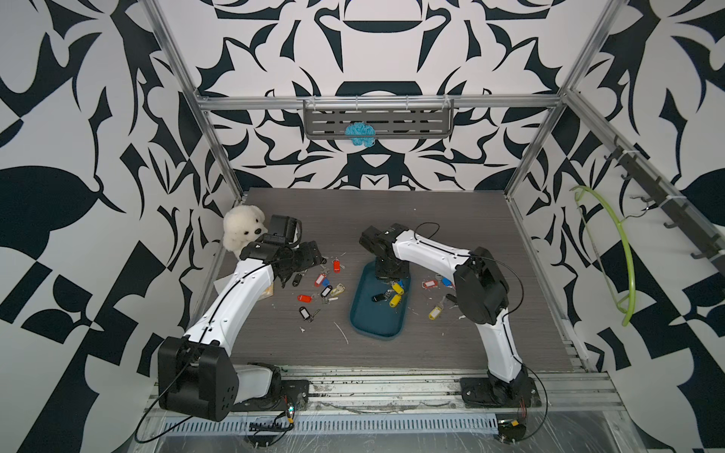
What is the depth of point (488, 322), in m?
0.556
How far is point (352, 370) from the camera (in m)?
0.820
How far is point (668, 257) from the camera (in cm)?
69.3
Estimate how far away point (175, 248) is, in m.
0.862
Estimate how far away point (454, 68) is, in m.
0.884
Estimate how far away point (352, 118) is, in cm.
95.7
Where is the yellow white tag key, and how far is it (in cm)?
(435, 312), 89.7 cm
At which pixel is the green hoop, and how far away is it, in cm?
(628, 304), 65.2 cm
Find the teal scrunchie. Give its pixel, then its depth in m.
(357, 128), 0.923 m
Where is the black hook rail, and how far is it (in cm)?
(711, 248), 51.2 cm
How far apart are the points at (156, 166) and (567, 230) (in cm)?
125.2
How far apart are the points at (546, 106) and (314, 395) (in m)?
1.145
